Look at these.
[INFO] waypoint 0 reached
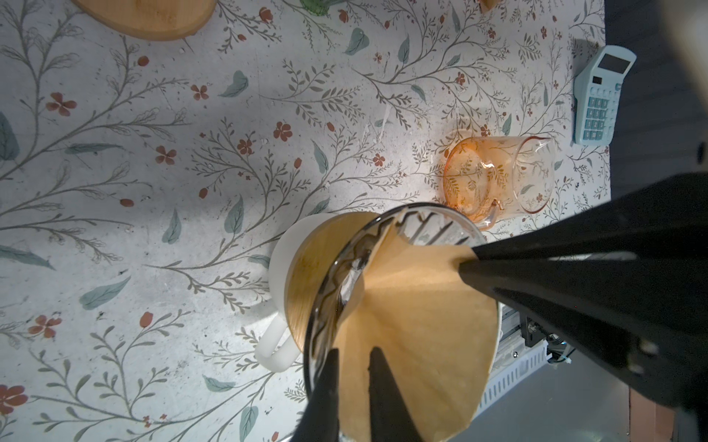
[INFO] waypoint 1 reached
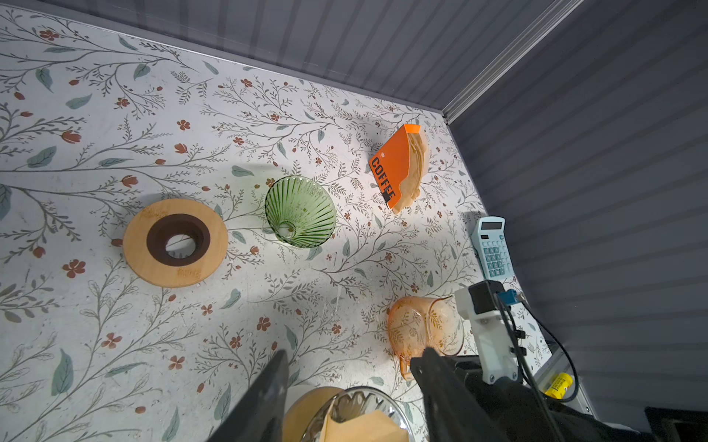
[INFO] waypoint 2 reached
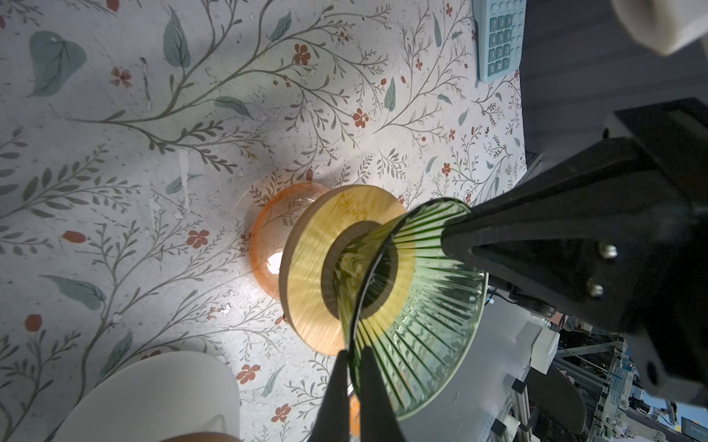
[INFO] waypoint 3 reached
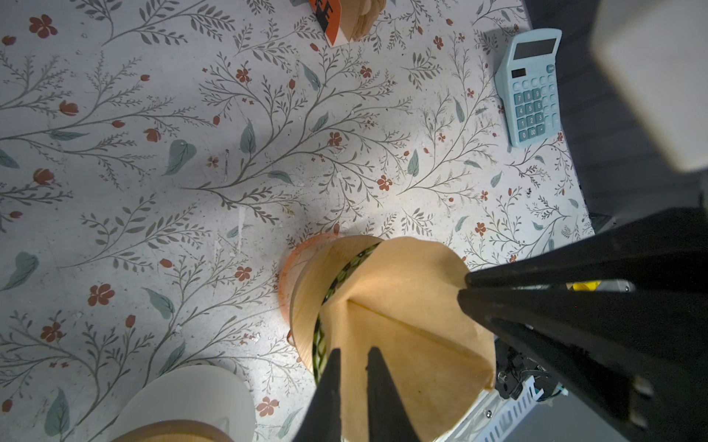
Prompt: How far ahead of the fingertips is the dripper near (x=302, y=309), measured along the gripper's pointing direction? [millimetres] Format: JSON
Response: {"estimate_mm": 58}

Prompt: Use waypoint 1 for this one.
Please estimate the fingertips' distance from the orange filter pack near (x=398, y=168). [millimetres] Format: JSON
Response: {"estimate_mm": 421}

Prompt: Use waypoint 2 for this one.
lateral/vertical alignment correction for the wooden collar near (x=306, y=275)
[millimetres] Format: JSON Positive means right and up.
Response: {"right_mm": -24, "up_mm": 5}

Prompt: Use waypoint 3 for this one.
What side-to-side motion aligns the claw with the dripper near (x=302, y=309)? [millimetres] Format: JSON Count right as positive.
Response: {"right_mm": -31}

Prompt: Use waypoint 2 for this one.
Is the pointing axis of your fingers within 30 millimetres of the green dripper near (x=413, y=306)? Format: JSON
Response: {"estimate": false}

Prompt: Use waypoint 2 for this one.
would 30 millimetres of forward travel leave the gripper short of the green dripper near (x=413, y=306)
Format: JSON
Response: {"estimate": true}

